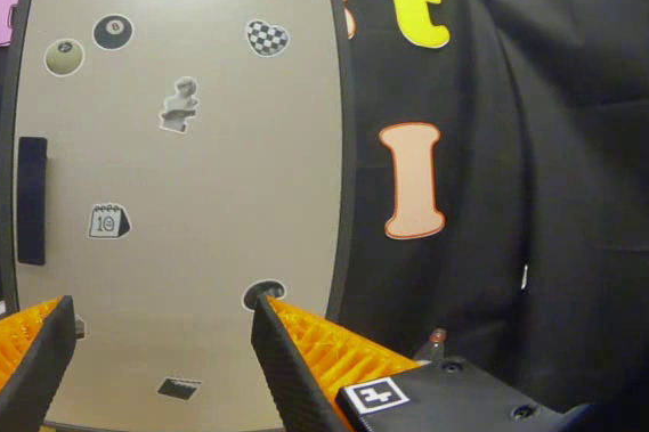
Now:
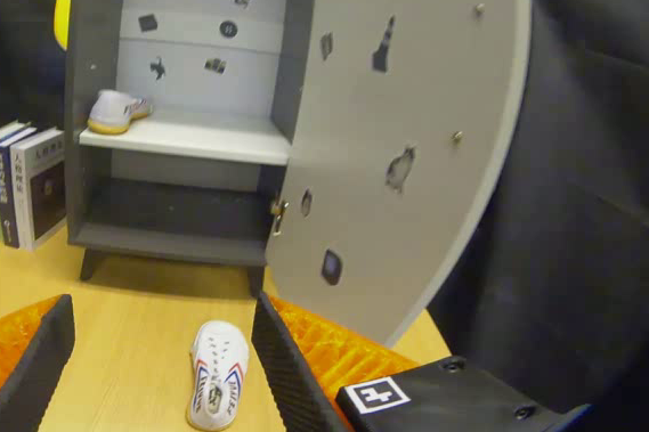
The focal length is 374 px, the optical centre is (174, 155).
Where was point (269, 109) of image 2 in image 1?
hidden
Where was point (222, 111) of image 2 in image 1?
hidden
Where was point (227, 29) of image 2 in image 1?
hidden
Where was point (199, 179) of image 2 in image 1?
hidden
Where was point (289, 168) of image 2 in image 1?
hidden
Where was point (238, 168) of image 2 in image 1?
hidden
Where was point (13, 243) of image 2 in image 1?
out of view
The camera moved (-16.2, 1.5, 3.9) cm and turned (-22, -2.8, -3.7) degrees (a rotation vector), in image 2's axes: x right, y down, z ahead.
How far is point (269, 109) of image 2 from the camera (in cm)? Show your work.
Same point in image 1: hidden, so can't triangulate
Depth by eye ≈ 79.6 cm
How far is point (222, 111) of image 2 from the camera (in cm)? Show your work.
Same point in image 1: hidden, so can't triangulate
Depth by eye ≈ 80.2 cm
